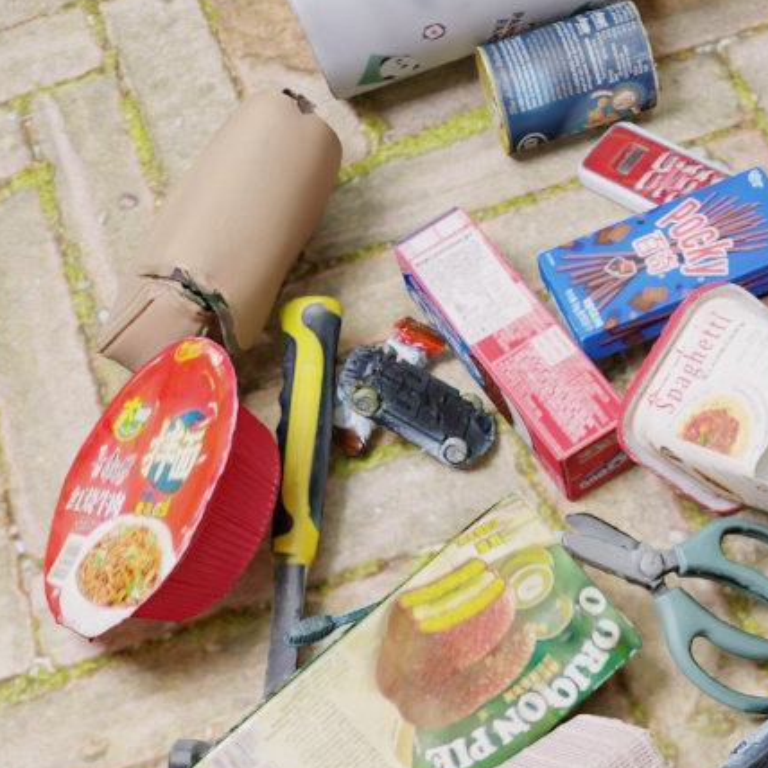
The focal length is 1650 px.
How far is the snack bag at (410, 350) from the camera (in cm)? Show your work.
Endpoints: (429, 326), (337, 446)
Physical size ~ 9.8 cm
Size in the image = sqrt((429 - 337)**2 + (446 - 326)**2) = 151 px
Distance from the camera = focal length * physical size / size in the image = 1650 * 9.8 / 151 = 107.1 cm
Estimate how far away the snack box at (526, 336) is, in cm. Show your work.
Endpoints: (422, 226), (614, 474)
Physical size ~ 19.8 cm
Size in the image = sqrt((614 - 422)**2 + (474 - 226)**2) = 314 px
Distance from the camera = focal length * physical size / size in the image = 1650 * 19.8 / 314 = 104.0 cm
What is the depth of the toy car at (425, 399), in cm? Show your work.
Endpoints: (341, 366), (494, 445)
Physical size ~ 10.8 cm
Size in the image = sqrt((494 - 341)**2 + (445 - 366)**2) = 172 px
Distance from the camera = focal length * physical size / size in the image = 1650 * 10.8 / 172 = 103.6 cm
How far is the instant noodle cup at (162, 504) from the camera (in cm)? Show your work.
Endpoints: (222, 346), (58, 624)
Physical size ~ 19.4 cm
Size in the image = sqrt((222 - 58)**2 + (624 - 346)**2) = 323 px
Distance from the camera = focal length * physical size / size in the image = 1650 * 19.4 / 323 = 99.1 cm
